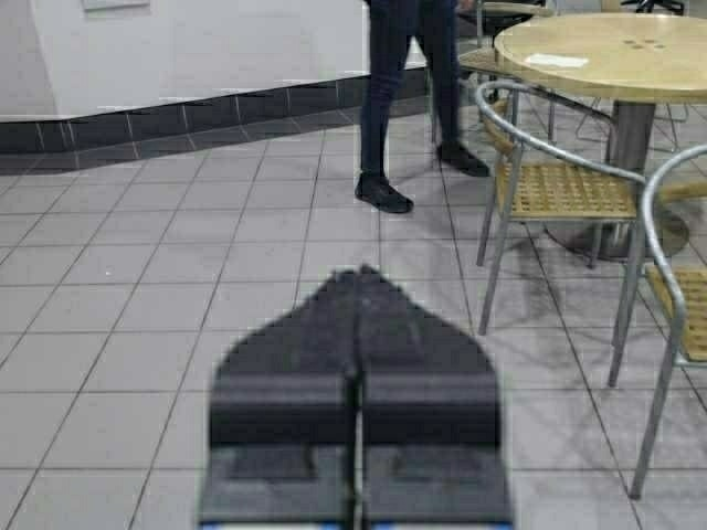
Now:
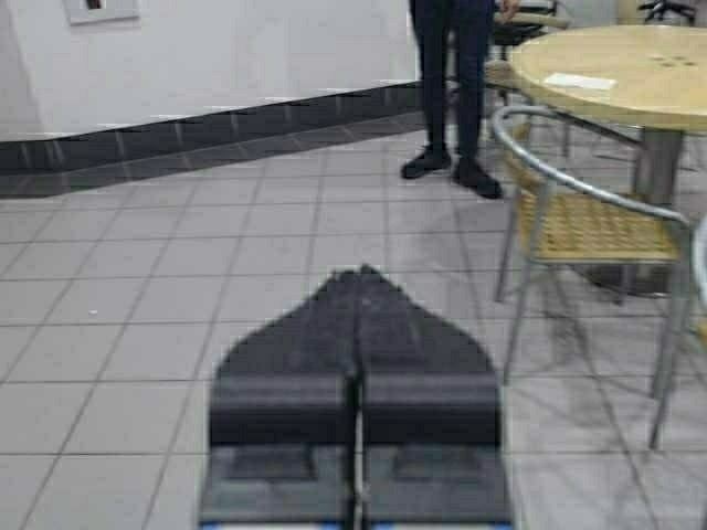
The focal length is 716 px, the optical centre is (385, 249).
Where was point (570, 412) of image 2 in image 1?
[540, 357]
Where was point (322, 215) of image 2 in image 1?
[319, 190]
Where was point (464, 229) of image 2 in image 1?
[450, 202]
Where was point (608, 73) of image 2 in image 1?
[582, 54]
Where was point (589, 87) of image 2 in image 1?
[562, 66]
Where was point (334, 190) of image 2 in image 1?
[331, 168]
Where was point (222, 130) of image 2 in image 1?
[226, 113]
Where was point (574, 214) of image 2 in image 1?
[548, 180]
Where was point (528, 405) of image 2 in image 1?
[504, 352]
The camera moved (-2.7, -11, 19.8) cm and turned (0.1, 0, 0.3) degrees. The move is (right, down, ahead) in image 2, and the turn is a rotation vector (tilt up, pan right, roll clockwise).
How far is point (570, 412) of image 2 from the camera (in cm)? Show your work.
Same point in image 1: (540, 357)
Lens distortion: small
With the camera's turn undone = (540, 357) rotated by (-0.1, 0, -0.3) degrees = (541, 357)
Shift in y = 357 - 412 = -55 px
Pixels from centre = 357 - 249 = 108 px
Depth = (focal length × move down - pixels from centre × move ahead) / shift = (716 × (-11) - 108 × 19.8) / (-55) = (-7876 - 2138.4) / (-55) = -10014.4 / (-55) = 182.1 cm
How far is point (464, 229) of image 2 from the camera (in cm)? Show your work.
Same point in image 1: (450, 202)
Lens distortion: small
With the camera's turn undone = (450, 202) rotated by (-0.1, 0, -0.3) degrees = (450, 203)
Shift in y = 203 - 229 = -26 px
Pixels from centre = 203 - 249 = -46 px
Depth = (focal length × move down - pixels from centre × move ahead) / shift = (716 × (-11) - (-46) × 19.8) / (-26) = (-7876 - (-910.8)) / (-26) = -6965.2 / (-26) = 267.9 cm
